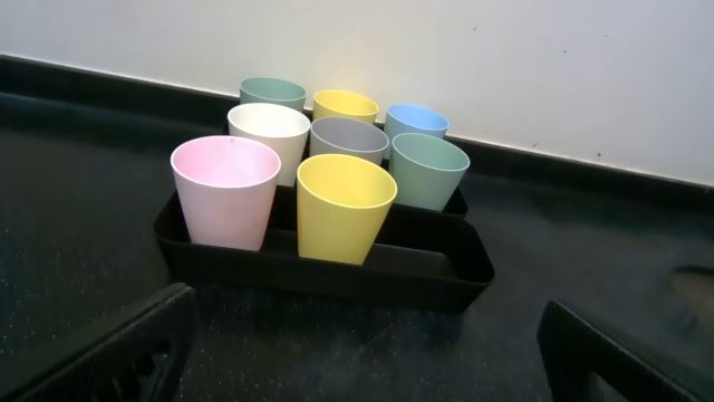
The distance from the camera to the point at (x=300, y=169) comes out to 27.3 cm.
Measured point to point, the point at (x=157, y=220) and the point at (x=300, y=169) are 10.8 cm apart.
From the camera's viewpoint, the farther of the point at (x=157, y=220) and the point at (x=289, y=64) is the point at (x=289, y=64).
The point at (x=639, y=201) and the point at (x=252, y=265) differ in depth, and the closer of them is the point at (x=252, y=265).
